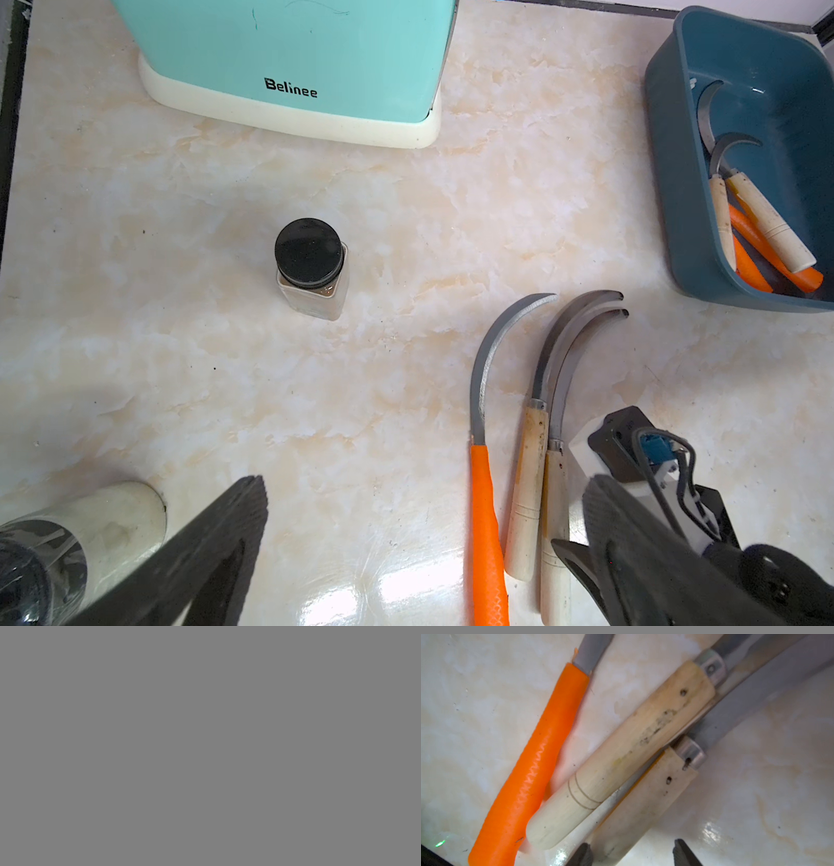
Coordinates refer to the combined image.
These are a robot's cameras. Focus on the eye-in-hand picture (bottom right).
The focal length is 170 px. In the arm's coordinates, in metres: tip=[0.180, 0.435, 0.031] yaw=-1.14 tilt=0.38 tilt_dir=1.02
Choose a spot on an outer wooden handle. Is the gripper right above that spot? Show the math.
Outer wooden handle: pixel (640, 797)
Spot straight below the gripper: (634, 851)
Gap right in the image ≈ 0.003 m
Gap up in the image ≈ 0.030 m
Image right, in the arm's axes = (cos(yaw), sin(yaw)) = (cos(-1.14), sin(-1.14)) = (0.418, -0.909)
Image up, in the arm's axes = (-sin(yaw), cos(yaw)) = (0.909, 0.418)
Move = gap right × image right + gap up × image up = 0.003 × (0.418, -0.909) + 0.030 × (0.909, 0.418) = (0.029, 0.010) m
New position = tip + move = (0.180, 0.435) + (0.029, 0.010) = (0.209, 0.445) m
Distance to move = √(0.029² + 0.010²) = 0.031 m
Lined up (within 0.02 m)? 0.031 ≥ 0.02, so no
